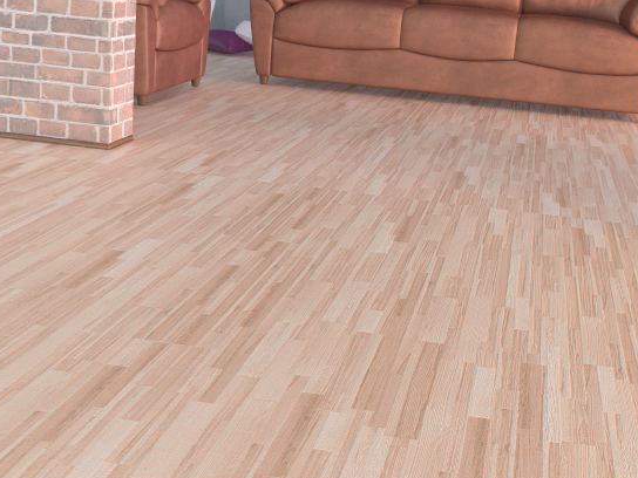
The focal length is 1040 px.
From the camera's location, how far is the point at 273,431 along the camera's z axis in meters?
1.55

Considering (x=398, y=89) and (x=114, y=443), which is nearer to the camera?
(x=114, y=443)

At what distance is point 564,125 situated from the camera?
466 cm

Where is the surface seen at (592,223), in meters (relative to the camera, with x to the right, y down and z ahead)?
(0.78, -0.04, 2.92)

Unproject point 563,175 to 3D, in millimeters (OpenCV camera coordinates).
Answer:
(848, -221, 3558)

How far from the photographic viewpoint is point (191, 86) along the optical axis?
501 centimetres

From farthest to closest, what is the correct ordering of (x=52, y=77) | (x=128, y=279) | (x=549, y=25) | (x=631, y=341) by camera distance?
1. (x=549, y=25)
2. (x=52, y=77)
3. (x=128, y=279)
4. (x=631, y=341)

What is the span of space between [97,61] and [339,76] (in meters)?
1.97

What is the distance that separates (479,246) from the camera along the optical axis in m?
2.60

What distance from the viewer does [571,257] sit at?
101 inches

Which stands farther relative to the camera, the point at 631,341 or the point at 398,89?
the point at 398,89

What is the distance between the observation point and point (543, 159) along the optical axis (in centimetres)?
381

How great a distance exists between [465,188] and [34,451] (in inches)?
79.9

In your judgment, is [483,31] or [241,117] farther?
[483,31]

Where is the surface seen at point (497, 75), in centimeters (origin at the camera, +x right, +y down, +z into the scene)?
(87, -79, 497)

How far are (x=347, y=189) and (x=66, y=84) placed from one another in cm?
101

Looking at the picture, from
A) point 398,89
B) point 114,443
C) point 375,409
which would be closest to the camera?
point 114,443

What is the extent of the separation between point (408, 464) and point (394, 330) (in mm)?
528

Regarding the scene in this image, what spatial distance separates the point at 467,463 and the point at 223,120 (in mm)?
2833

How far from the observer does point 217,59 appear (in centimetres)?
621

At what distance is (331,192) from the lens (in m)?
3.06

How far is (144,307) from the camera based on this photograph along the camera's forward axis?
2024 millimetres

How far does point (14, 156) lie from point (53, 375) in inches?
66.3
